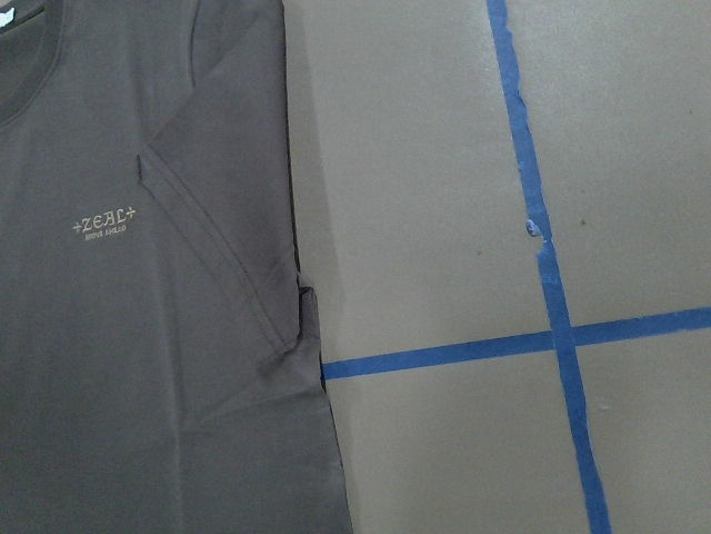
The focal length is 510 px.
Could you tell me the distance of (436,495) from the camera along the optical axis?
27.9 cm

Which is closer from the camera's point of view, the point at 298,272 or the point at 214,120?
the point at 298,272

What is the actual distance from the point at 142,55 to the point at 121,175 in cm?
8.6

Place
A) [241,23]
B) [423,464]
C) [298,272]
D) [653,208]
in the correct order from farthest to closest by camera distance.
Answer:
[241,23], [298,272], [423,464], [653,208]

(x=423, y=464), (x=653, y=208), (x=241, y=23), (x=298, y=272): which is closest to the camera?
(x=653, y=208)

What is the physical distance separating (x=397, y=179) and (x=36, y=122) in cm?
28.6

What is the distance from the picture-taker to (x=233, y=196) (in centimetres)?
33.0

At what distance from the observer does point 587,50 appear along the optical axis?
0.274 metres

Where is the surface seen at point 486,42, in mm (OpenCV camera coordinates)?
(73, -126, 290)

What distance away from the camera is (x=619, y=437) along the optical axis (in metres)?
0.255

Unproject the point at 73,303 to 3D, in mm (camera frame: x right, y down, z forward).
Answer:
(-200, 27, 362)

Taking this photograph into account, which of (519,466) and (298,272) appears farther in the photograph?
(298,272)

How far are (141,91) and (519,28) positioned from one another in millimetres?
252

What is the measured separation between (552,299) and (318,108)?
178 millimetres

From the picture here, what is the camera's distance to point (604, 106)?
0.269 metres

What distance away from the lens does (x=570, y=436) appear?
26.1cm

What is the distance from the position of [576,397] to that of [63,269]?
0.344 metres

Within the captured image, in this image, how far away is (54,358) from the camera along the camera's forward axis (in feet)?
1.190

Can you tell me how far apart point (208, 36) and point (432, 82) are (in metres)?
0.160

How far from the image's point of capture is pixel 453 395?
28.0 cm

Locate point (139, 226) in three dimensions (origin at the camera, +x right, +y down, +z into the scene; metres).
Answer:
(-0.148, -0.027, 0.351)

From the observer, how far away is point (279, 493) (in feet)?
0.998

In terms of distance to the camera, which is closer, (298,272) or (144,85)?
(298,272)
